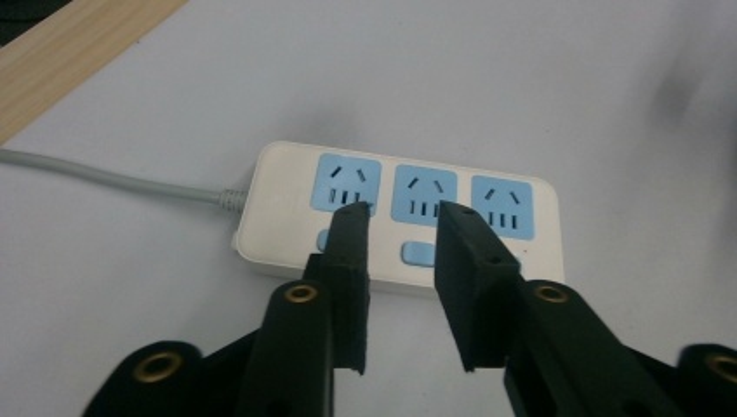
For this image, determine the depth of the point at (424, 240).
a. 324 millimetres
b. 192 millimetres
b
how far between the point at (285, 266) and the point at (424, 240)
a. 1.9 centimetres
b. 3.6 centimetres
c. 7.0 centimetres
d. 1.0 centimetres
c
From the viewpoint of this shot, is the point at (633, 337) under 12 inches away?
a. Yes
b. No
a
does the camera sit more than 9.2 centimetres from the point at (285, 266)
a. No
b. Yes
b
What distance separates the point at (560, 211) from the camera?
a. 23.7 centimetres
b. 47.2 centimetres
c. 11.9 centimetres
a
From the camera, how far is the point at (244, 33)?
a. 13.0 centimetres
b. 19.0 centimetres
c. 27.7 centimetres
c
